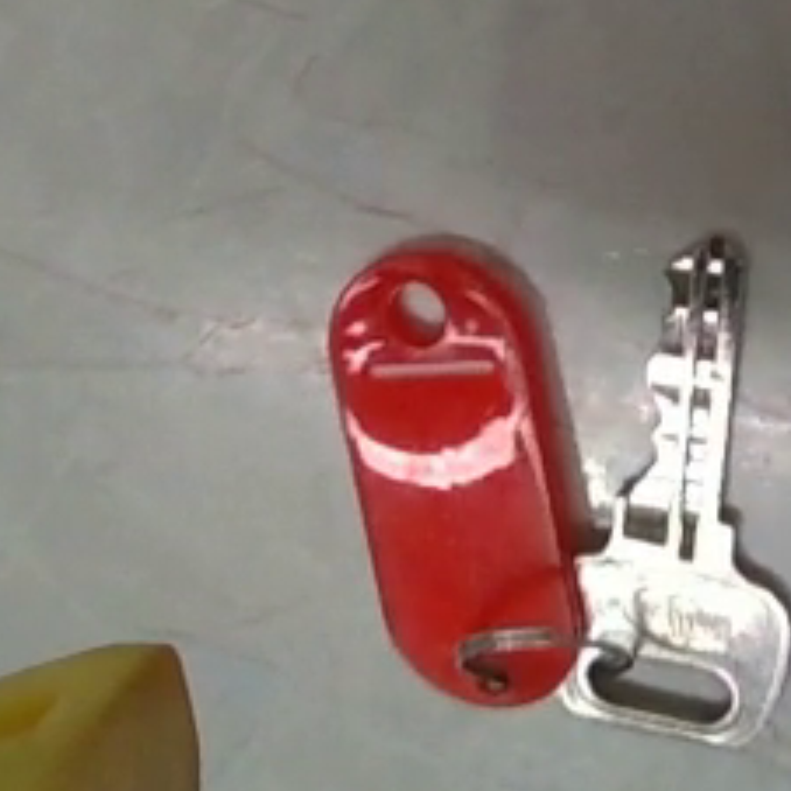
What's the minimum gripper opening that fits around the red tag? I'd estimate 2.3 cm.
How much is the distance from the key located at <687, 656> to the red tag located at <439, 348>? 4.0 cm or so.
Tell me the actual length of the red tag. close to 4.9 cm
